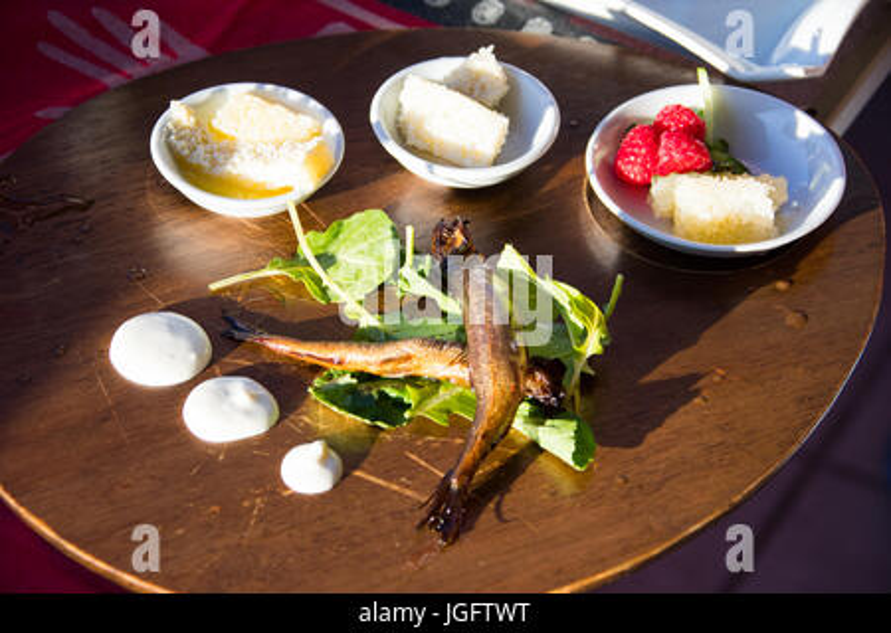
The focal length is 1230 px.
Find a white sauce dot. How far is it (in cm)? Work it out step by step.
Pixel: (159, 349)
Edge pixels: (109, 351), (210, 349)
Size in the image = √((210 - 109)² + (351 - 349)²) = 101 px
Real size ≈ 3.4 cm
Depth = focal length × real size / size in the image = 1230 × 3.4 / 101 = 41.4 cm
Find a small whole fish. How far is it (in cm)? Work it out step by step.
Pixel: (396, 361)
Edge pixels: (222, 333), (559, 384)
Size in the image = √((559 - 222)² + (384 - 333)²) = 341 px
Real size ≈ 11.1 cm
Depth = focal length × real size / size in the image = 1230 × 11.1 / 341 = 40.0 cm
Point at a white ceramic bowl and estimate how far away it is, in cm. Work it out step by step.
Pixel: (749, 143)
Edge pixels: (585, 157), (844, 167)
Size in the image = √((844 - 585)² + (167 - 157)²) = 259 px
Real size ≈ 10.2 cm
Depth = focal length × real size / size in the image = 1230 × 10.2 / 259 = 48.4 cm
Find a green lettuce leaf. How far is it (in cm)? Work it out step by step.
Pixel: (339, 258)
Edge pixels: (212, 289), (398, 242)
Size in the image = √((398 - 212)² + (289 - 242)²) = 192 px
Real size ≈ 6.9 cm
Depth = focal length × real size / size in the image = 1230 × 6.9 / 192 = 44.2 cm
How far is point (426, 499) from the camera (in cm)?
38.5
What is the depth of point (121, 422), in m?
0.402
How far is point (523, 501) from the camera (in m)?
0.385
